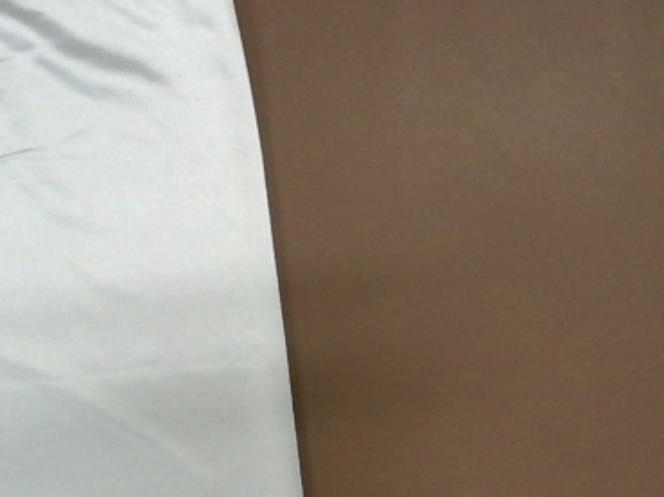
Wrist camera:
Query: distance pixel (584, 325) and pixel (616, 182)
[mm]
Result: 130 millimetres
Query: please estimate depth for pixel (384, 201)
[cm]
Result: 60.4 centimetres
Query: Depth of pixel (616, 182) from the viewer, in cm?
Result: 58.0 centimetres
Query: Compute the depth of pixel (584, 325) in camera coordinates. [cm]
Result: 59.7 centimetres
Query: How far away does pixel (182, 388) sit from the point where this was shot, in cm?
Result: 63.9 centimetres
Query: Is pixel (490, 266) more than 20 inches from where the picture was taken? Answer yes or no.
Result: yes
